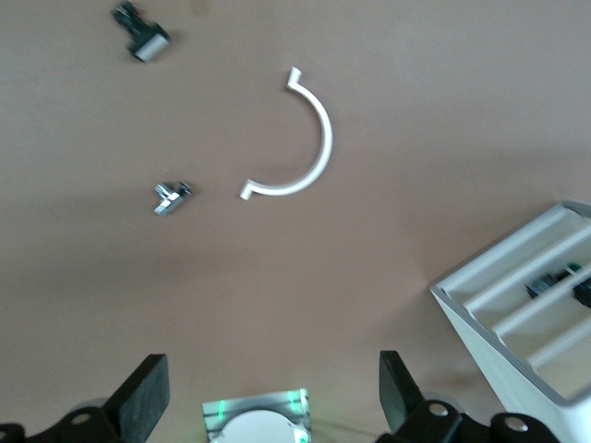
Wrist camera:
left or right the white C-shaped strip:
left
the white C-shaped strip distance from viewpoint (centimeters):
53
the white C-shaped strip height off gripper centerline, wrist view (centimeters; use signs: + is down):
-9
